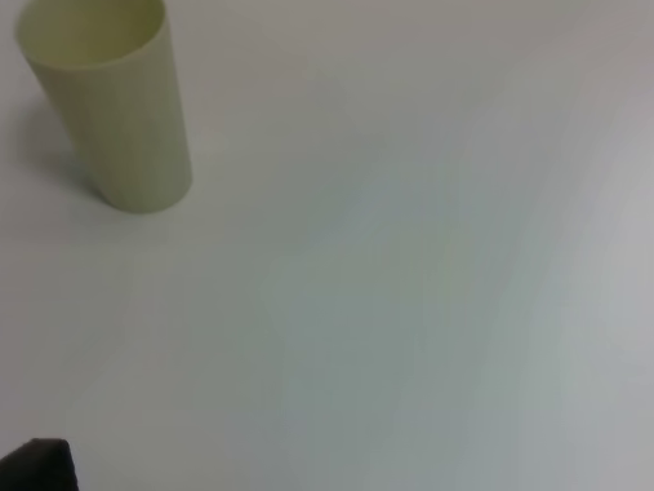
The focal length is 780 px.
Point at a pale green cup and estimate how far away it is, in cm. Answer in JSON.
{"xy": [98, 51], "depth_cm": 43.0}
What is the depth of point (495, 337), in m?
0.426
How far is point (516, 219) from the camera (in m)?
0.482
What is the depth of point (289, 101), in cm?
53.3
